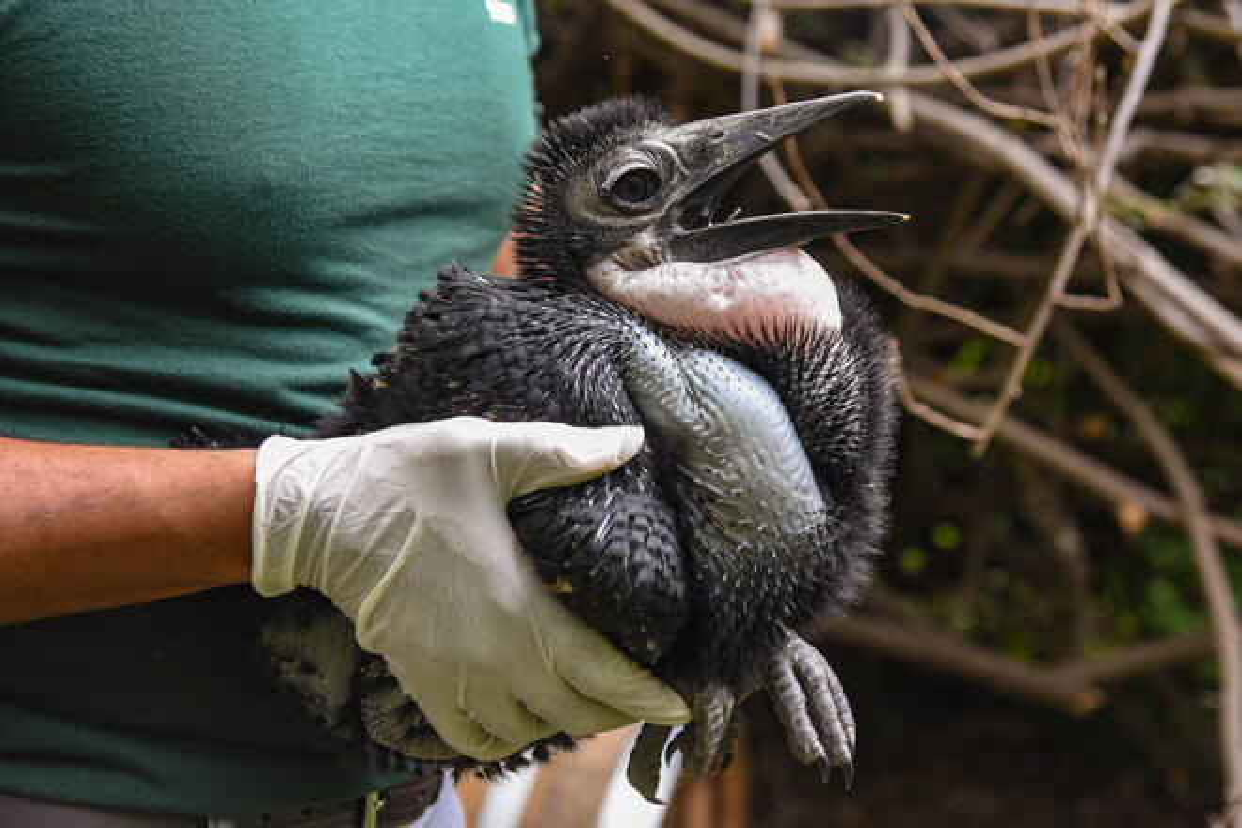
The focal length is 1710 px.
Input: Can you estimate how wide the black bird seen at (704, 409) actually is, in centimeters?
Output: 20.1 centimeters
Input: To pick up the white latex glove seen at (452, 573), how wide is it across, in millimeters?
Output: 112 millimeters
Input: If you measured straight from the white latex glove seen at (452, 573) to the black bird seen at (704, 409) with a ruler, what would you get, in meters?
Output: 0.113 meters
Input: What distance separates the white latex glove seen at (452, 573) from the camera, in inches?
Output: 25.2 inches
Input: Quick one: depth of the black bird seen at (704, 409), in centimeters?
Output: 62.7 centimeters
